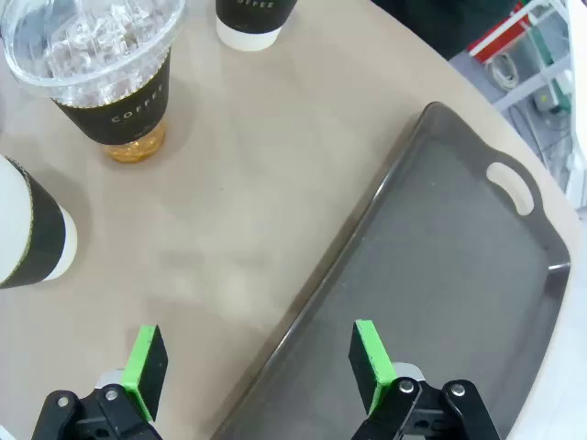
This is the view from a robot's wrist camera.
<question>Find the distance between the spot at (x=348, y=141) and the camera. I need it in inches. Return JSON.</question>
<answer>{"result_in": 10.7}</answer>
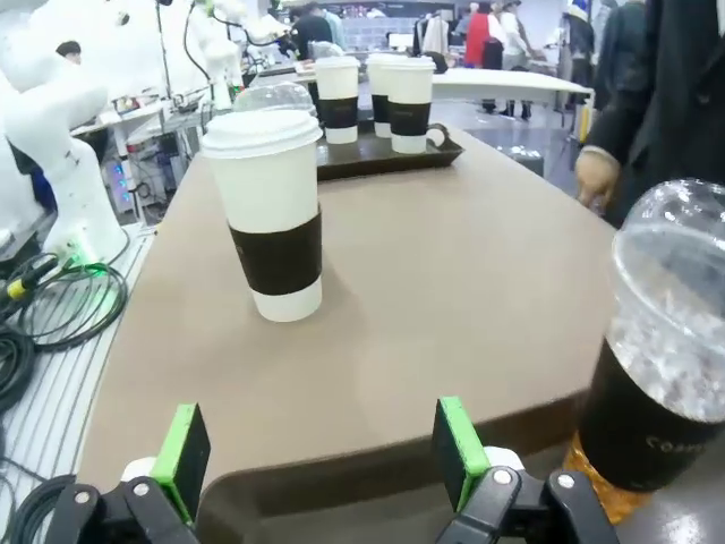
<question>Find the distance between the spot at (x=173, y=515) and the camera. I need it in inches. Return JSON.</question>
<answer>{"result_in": 3.2}</answer>
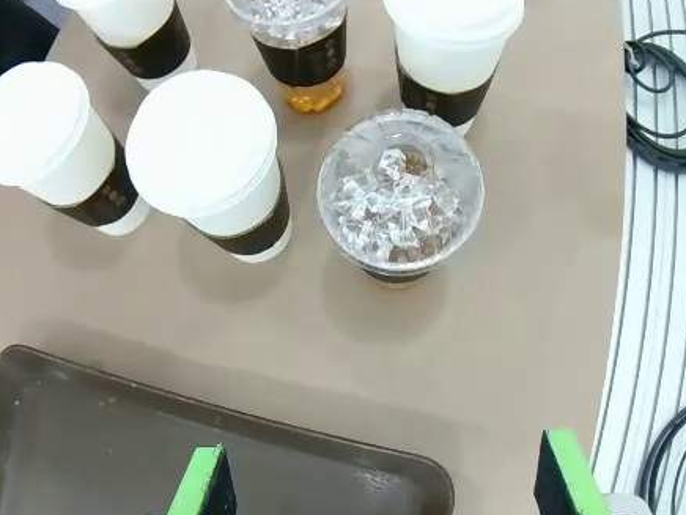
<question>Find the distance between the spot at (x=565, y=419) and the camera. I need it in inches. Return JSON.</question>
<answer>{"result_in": 16.2}</answer>
